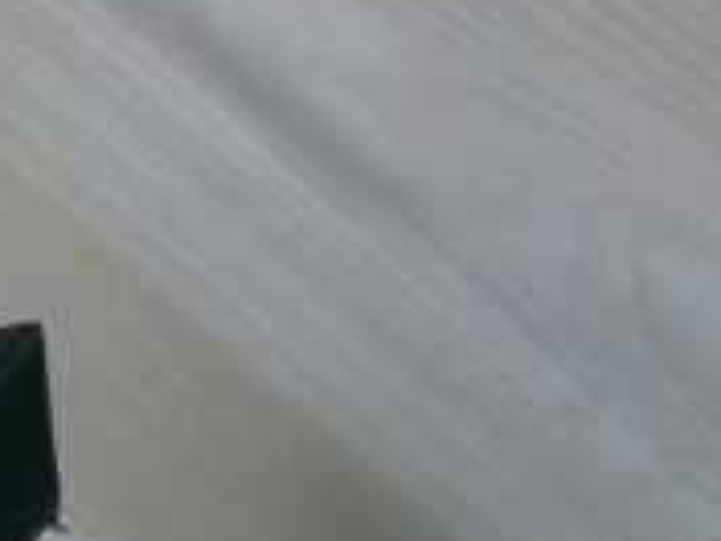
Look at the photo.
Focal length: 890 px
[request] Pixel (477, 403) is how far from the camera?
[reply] 0.169m
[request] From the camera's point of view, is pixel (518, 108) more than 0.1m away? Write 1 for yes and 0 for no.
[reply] 1
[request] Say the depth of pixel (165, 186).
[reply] 0.181m
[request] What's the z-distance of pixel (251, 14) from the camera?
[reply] 0.195m
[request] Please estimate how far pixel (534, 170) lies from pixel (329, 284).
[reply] 0.050m
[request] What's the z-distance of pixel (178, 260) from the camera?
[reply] 0.176m
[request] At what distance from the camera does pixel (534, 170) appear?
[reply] 0.187m
